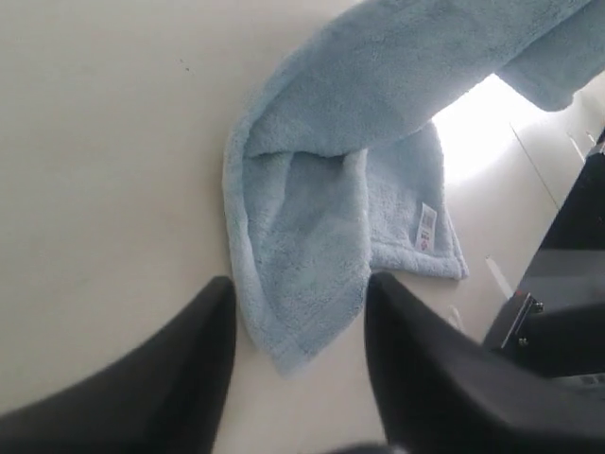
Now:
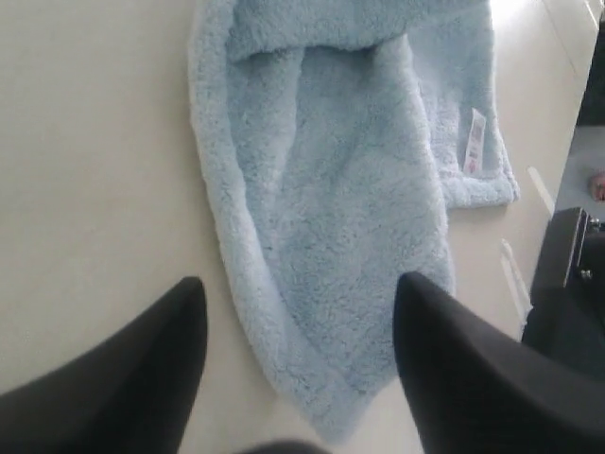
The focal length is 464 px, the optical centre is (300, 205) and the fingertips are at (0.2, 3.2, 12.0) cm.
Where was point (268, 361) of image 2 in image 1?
[250, 321]
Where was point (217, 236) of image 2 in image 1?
[229, 247]
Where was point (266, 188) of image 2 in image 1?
[261, 227]
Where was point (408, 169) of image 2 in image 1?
[350, 225]
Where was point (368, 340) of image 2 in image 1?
[313, 320]
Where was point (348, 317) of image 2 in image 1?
[302, 305]
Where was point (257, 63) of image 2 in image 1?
[264, 159]
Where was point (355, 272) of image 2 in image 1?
[310, 281]
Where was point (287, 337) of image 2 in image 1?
[263, 310]
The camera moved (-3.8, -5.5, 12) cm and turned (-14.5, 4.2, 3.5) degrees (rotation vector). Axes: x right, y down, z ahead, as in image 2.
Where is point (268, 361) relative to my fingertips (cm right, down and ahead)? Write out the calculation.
Match in image 1: (250, 321)
Lens distortion: small
With the camera's turn undone = (250, 321) rotated by (14.5, -4.2, -3.5) degrees = (221, 206)
Parallax in y = 206 - 361 = -155 px
Pixels from centre = 206 - 205 = 1 px
Depth = (focal length × move down - pixels from centre × move ahead) / parallax = (464 × (-5.5) - 1 × 12) / (-155) = (-2552 - 12) / (-155) = -2564 / (-155) = 16.5 cm
Right of the camera = (x - centre x) × depth / focal length = (268 - 300) × 16.5 / 464 = -1.1 cm
Down from the camera = (y - centre y) × depth / focal length = (361 - 205) × 16.5 / 464 = 5.5 cm
Offset = (right, down, depth) - fingertips = (-1.1, 5.5, 16.5) - (0.2, 3.2, 12.0) = (-1.3, 2.3, 4.5) cm
Between the fingers? no
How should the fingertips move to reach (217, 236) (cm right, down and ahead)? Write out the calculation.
Match in image 1: (229, 247)
Lens distortion: small
With the camera's turn undone = (229, 247) rotated by (14.5, -4.2, -3.5) degrees = (192, 134)
Parallax in y = 134 - 236 = -102 px
Pixels from centre = 134 - 205 = -71 px
Depth = (focal length × move down - pixels from centre × move ahead) / parallax = (464 × (-5.5) - (-71) × 12) / (-102) = (-2552 - (-852)) / (-102) = -1700 / (-102) = 16.7 cm
Right of the camera = (x - centre x) × depth / focal length = (217 - 300) × 16.7 / 464 = -3.0 cm
Down from the camera = (y - centre y) × depth / focal length = (236 - 205) × 16.7 / 464 = 1.1 cm
Offset = (right, down, depth) - fingertips = (-3.0, 1.1, 16.7) - (0.2, 3.2, 12.0) = (-3.2, -2.1, 4.7) cm
Between the fingers? no
